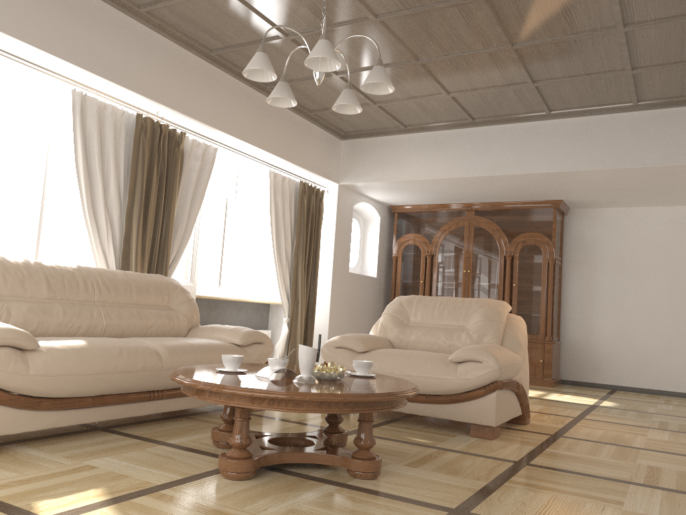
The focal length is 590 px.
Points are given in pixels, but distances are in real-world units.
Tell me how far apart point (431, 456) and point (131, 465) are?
1475mm

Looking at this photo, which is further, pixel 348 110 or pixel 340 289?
pixel 340 289

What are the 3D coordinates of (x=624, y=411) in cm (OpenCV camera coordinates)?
(256, 140, 541)

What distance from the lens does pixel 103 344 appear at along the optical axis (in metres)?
3.05

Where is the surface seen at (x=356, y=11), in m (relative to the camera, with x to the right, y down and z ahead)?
(0.10, -1.79, 4.34)

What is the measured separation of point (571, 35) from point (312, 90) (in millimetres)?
2511

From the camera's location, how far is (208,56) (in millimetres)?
5232

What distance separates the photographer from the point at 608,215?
7.65 meters

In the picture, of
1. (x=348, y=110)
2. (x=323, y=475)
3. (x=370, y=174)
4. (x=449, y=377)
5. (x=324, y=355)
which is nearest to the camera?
(x=323, y=475)

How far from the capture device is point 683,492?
2.71 m

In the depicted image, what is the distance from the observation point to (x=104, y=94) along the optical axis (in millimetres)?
4493

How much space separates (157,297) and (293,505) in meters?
2.30

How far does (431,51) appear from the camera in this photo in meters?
4.89

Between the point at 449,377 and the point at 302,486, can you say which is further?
the point at 449,377

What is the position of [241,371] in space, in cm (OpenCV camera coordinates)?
(-48, 54, 279)

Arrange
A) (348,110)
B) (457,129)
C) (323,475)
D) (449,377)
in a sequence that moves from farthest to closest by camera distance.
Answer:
(457,129) → (449,377) → (348,110) → (323,475)

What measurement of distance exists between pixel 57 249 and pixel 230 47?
7.63ft

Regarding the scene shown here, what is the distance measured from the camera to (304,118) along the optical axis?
21.9 feet

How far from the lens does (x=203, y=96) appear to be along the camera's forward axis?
5.27 metres

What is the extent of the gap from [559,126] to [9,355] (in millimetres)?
5409

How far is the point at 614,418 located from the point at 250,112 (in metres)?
4.29

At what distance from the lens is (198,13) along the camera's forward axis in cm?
452
